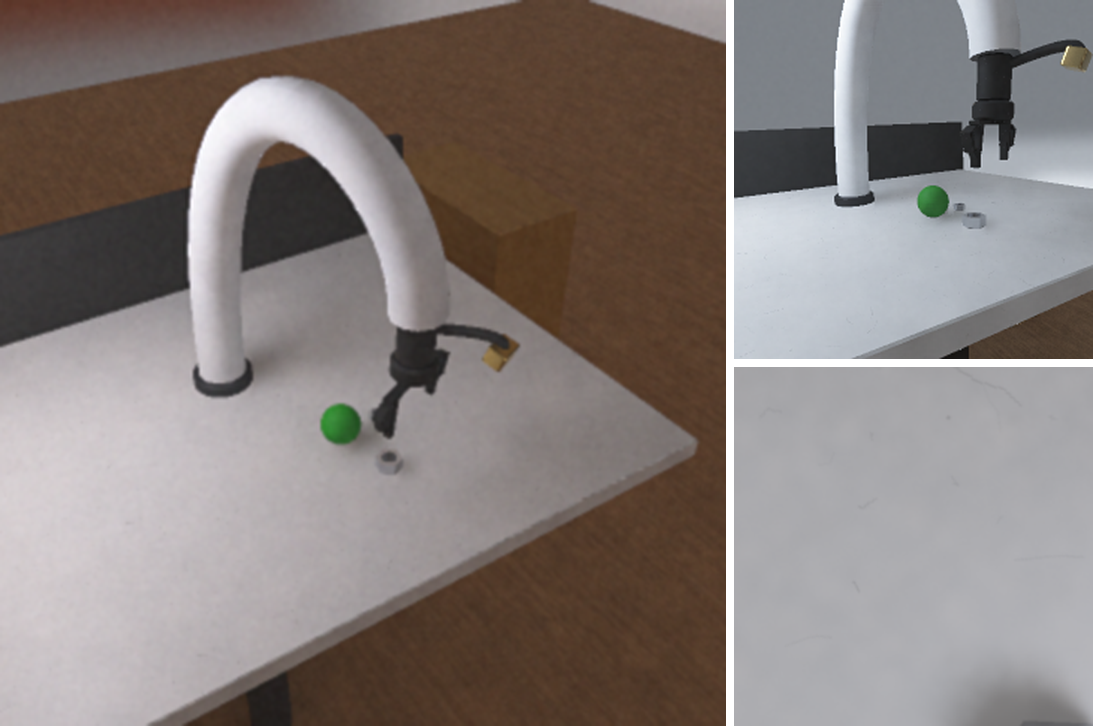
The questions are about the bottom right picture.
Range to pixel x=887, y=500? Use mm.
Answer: around 224 millimeters
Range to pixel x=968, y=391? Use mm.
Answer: around 215 millimeters
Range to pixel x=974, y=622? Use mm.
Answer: around 232 millimeters
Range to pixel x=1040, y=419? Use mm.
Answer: around 216 millimeters
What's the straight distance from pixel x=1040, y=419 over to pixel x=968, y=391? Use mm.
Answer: around 18 millimeters
